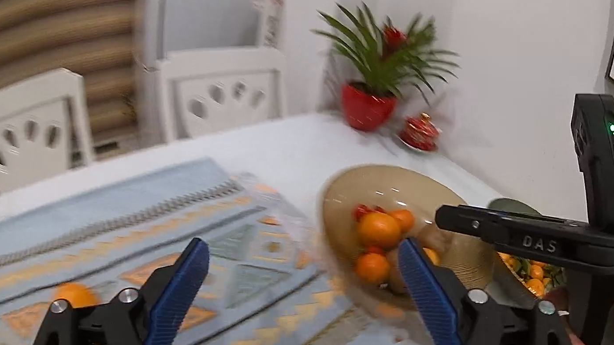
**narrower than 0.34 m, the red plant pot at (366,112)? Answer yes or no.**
yes

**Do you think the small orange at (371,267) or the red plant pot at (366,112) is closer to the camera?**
small orange

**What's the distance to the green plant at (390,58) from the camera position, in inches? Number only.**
23.5

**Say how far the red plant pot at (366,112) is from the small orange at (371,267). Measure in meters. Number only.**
0.475

